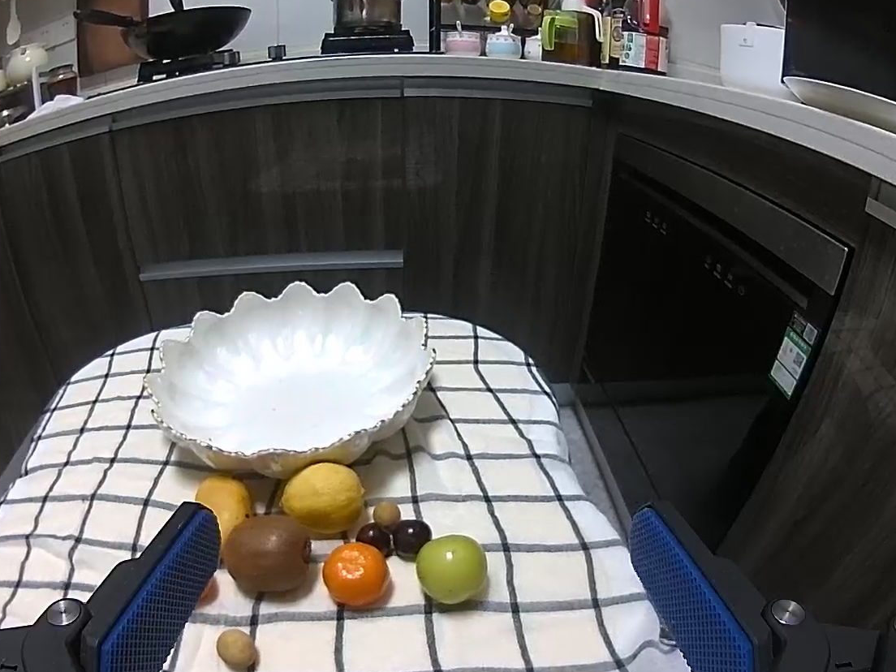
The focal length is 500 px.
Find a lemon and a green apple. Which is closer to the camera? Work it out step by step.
Lemon: pixel (323, 496), depth ≈ 35.2 cm
Green apple: pixel (451, 568), depth ≈ 30.6 cm
Compare the depths: 30.6 < 35.2
Closer: green apple
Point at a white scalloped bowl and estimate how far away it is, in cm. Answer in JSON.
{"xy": [286, 376], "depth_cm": 54.0}
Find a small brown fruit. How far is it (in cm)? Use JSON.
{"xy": [236, 648], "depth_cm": 26.6}
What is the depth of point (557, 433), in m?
0.479
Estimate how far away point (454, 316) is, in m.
1.074
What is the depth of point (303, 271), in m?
0.994
